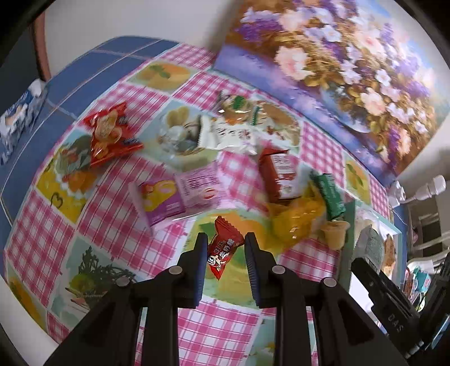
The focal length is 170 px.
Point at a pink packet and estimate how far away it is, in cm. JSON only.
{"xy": [169, 197], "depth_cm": 15.7}
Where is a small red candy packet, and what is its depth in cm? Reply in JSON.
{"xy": [113, 140], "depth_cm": 17.0}
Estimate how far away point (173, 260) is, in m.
0.169
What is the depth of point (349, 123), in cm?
29.7
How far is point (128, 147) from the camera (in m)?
0.187
